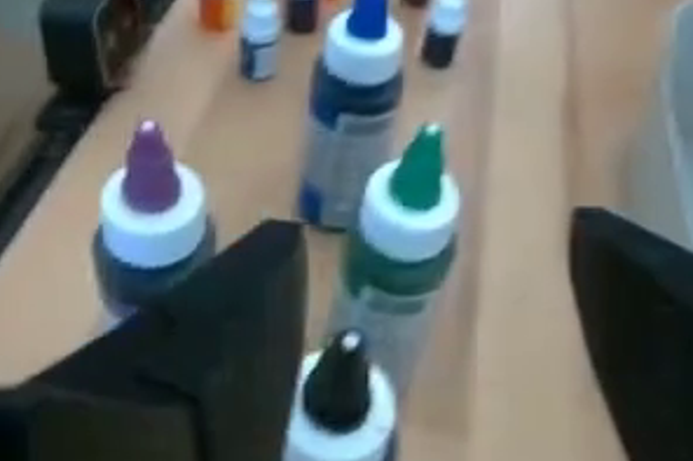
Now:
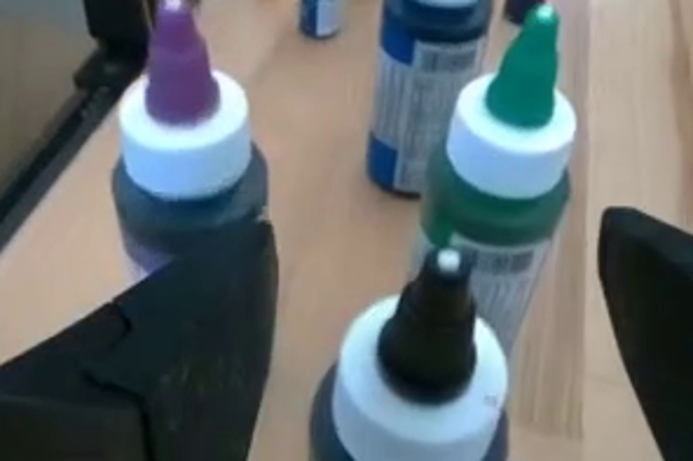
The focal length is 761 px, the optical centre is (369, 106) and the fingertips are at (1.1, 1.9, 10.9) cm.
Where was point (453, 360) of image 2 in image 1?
[352, 406]
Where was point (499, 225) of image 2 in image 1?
[399, 280]
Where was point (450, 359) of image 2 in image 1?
[350, 405]
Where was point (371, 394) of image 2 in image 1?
[295, 427]
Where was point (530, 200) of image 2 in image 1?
[421, 262]
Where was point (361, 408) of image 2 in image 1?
[289, 437]
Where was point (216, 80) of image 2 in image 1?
[178, 176]
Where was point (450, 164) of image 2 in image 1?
[361, 233]
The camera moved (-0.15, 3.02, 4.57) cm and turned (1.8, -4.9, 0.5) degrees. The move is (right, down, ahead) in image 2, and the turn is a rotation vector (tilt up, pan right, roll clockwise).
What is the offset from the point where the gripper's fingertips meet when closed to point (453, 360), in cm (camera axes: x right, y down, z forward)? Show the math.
In image 1: (352, 406)
Lens distortion: small
Without the rotation = (352, 406) rotated by (-1.8, 4.9, -0.5) degrees = (420, 434)
Disparity in y = 434 - 360 = 74 px
Pixels from centre = 434 - 106 = 328 px
Depth = (focal length * move down - pixels from centre * move ahead) / disparity = (761 * 3.02 - 328 * 4.57) / 74 = (2298.22 - 1498.96) / 74 = 799.26 / 74 = 10.8 cm
Right of the camera = (x - centre x) * depth / focal length = (453 - 369) * 10.8 / 761 = 1.2 cm
Down from the camera = (y - centre y) * depth / focal length = (360 - 106) * 10.8 / 761 = 3.6 cm
From the fingertips = (right, down, depth) - fingertips = (1.2, 3.6, 10.8) - (1.1, 1.9, 10.9) = (0.1, 1.7, -0.1) cm
Would closing now pinch that exact spot? maybe
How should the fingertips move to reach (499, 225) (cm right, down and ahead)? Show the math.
In image 1: (399, 280)
Lens distortion: small
Without the rotation = (399, 280) rotated by (-1.8, 4.9, -0.5) degrees = (467, 306)
Disparity in y = 306 - 225 = 81 px
Pixels from centre = 306 - 106 = 200 px
Depth = (focal length * move down - pixels from centre * move ahead) / disparity = (761 * 3.02 - 200 * 4.57) / 81 = (2298.22 - 914) / 81 = 1384.22 / 81 = 17.1 cm
Right of the camera = (x - centre x) * depth / focal length = (499 - 369) * 17.1 / 761 = 2.9 cm
Down from the camera = (y - centre y) * depth / focal length = (225 - 106) * 17.1 / 761 = 2.7 cm
From the fingertips = (right, down, depth) - fingertips = (2.9, 2.7, 17.1) - (1.1, 1.9, 10.9) = (1.8, 0.8, 6.2) cm
Would closing now pinch that exact spot? no
